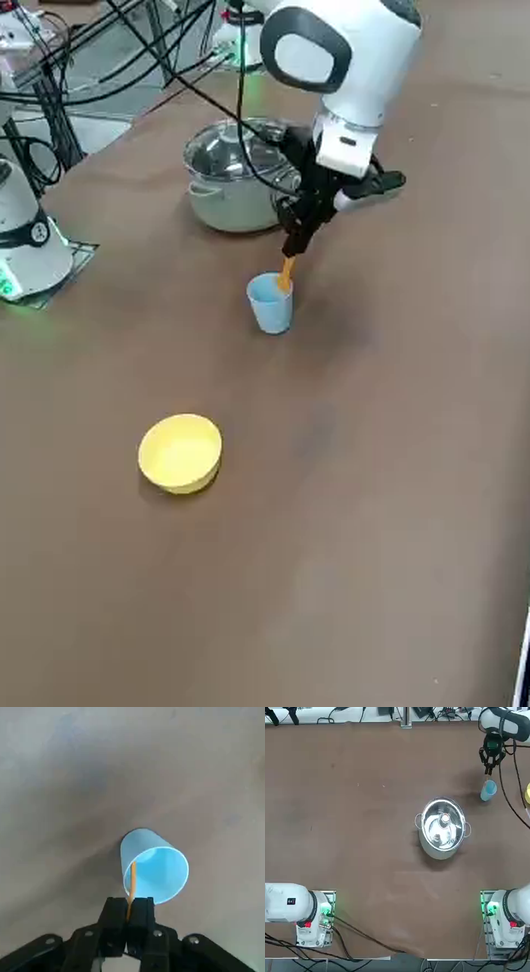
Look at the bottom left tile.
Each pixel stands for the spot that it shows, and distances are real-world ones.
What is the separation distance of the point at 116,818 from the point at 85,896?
12.7 centimetres

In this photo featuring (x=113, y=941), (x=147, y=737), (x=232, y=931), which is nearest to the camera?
(x=113, y=941)

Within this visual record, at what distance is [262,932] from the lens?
0.475 meters

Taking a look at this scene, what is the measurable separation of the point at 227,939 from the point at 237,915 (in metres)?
0.069

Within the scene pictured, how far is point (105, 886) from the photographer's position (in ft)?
1.060

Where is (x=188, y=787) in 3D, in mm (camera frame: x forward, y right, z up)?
(293, 78, 72)

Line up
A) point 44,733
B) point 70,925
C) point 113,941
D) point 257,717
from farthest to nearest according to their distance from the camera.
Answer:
point 70,925, point 257,717, point 44,733, point 113,941

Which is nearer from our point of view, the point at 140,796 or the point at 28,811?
the point at 28,811

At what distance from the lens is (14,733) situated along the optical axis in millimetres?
225

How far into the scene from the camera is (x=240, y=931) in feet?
1.483

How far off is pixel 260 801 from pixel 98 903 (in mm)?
305

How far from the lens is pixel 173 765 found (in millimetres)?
277

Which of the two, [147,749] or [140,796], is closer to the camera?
[147,749]

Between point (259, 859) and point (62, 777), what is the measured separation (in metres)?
0.358

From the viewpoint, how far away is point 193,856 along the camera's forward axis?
1.119 ft

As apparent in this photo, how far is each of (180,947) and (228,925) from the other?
40.0 cm

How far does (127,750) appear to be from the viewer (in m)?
0.257

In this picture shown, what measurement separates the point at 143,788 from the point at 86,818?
0.272 feet

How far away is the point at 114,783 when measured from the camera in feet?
0.880

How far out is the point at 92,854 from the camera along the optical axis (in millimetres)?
298

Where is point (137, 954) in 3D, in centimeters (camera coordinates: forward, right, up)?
(11.7, 0.3, -6.4)

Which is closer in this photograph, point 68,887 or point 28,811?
point 28,811

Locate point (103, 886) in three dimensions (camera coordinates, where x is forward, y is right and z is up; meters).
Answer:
(0.323, -0.043, -0.071)
